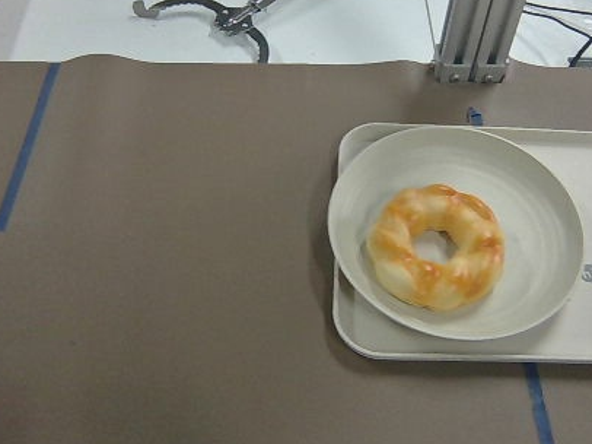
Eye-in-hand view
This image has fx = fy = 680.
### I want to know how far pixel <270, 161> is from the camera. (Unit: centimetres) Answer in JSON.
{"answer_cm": 58.7}

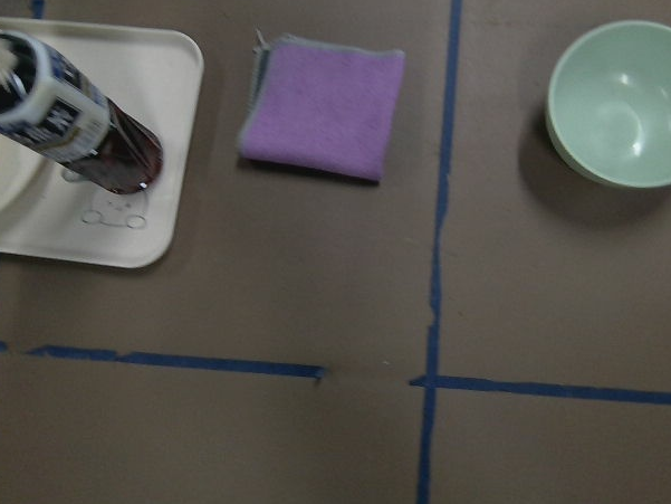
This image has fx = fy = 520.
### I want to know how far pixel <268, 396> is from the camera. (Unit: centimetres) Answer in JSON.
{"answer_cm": 43.4}

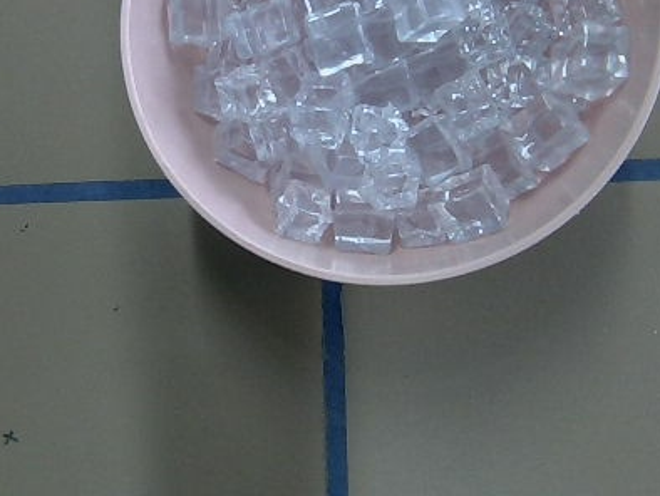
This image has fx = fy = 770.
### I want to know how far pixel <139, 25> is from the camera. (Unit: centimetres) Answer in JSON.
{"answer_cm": 30.1}

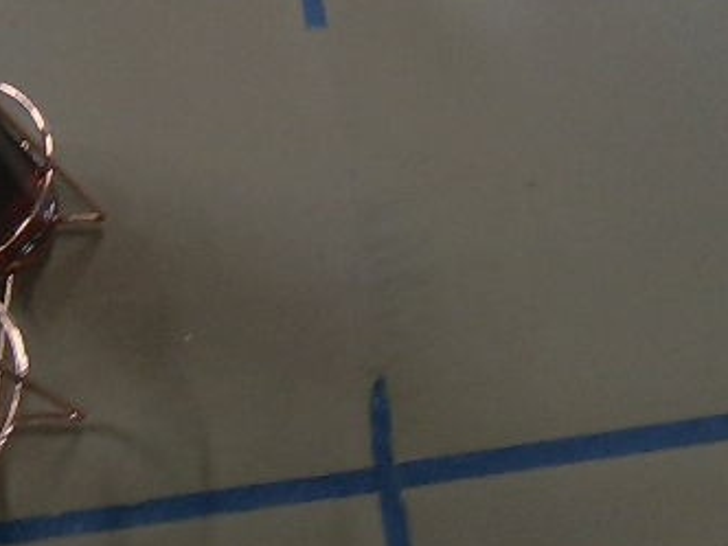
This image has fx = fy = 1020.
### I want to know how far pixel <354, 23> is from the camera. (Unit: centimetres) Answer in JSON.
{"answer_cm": 45.8}

